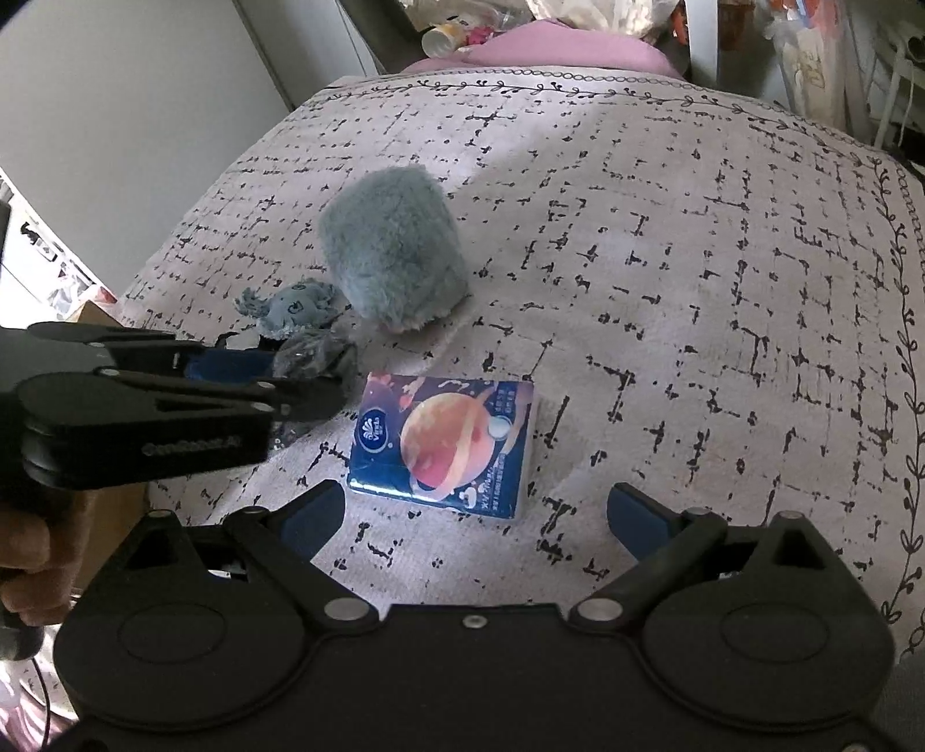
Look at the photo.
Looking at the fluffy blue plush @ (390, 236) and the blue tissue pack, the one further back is the fluffy blue plush.
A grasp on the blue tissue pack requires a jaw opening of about 49 mm.
